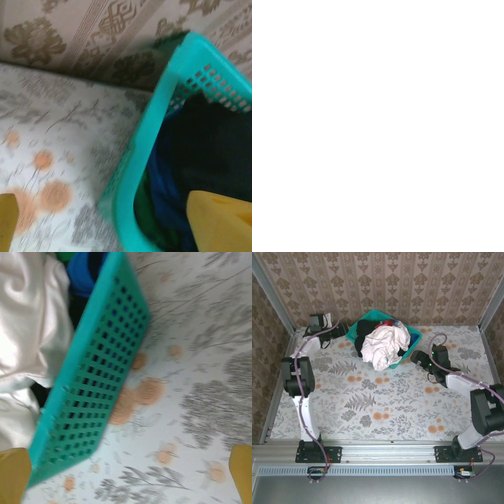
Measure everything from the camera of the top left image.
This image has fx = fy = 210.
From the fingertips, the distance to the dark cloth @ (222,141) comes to 10 centimetres.
